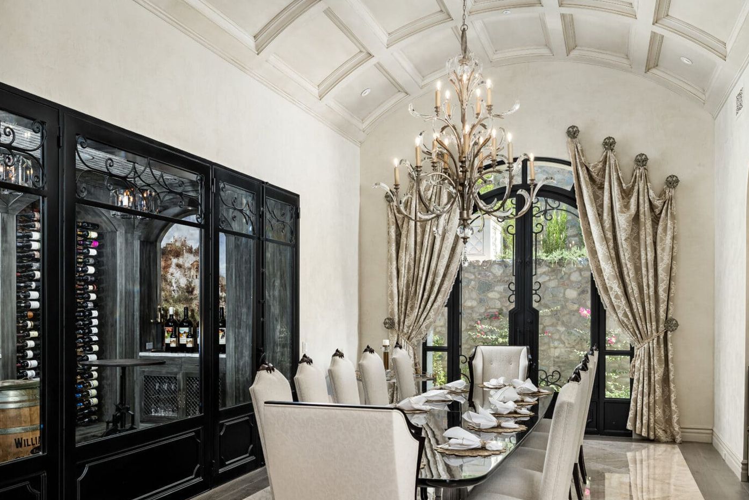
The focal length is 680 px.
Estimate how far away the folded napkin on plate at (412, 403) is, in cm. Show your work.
Edge pixels: (397, 407), (432, 407)
True span ~ 21.4 cm
Span in pixels = 432 - 397 = 35 px
Distance = focal length * true span / span in pixels = 680 * 21.4 / 35 = 415.8 cm
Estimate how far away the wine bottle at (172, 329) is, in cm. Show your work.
Edge pixels: (171, 306), (171, 351)
True span ~ 29.7 cm
Span in pixels = 351 - 306 = 45 px
Distance = focal length * true span / span in pixels = 680 * 29.7 / 45 = 448.8 cm
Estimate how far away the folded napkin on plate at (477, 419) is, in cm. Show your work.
Edge pixels: (462, 419), (497, 419)
True span ~ 18.2 cm
Span in pixels = 497 - 462 = 35 px
Distance = focal length * true span / span in pixels = 680 * 18.2 / 35 = 353.6 cm
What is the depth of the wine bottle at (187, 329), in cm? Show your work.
Edge pixels: (186, 306), (186, 351)
True span ~ 30.7 cm
Span in pixels = 351 - 306 = 45 px
Distance = focal length * true span / span in pixels = 680 * 30.7 / 45 = 463.9 cm
